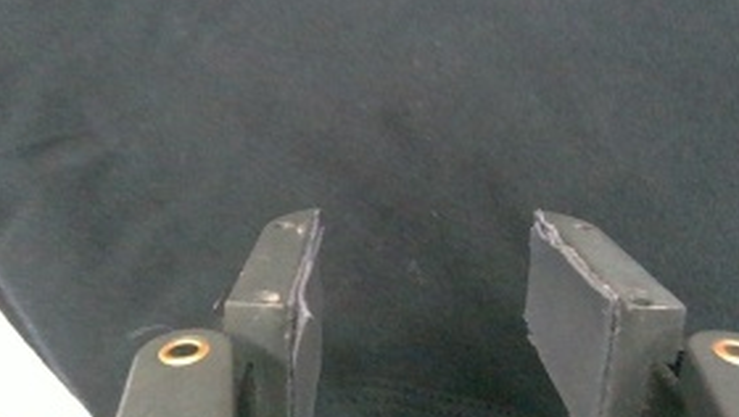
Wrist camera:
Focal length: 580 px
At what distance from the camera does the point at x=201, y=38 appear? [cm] About 18.4 centimeters.
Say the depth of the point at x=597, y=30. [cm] About 17.0 centimeters.
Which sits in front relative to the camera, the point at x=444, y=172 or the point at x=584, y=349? The point at x=584, y=349.
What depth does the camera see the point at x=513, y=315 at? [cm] About 11.3 centimeters.
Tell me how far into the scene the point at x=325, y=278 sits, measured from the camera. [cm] About 13.0 centimeters.
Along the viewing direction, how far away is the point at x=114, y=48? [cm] About 18.6 centimeters.
